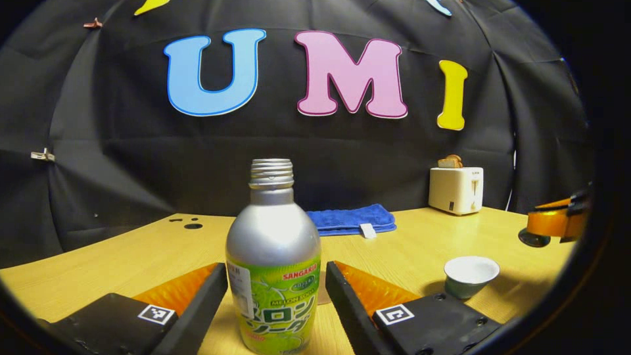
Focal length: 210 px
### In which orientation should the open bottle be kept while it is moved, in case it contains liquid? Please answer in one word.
Upright

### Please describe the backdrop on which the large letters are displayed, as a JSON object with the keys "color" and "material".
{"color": "black", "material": "cloth"}

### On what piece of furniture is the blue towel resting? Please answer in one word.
Table

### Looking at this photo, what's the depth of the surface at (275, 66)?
~0.489 m

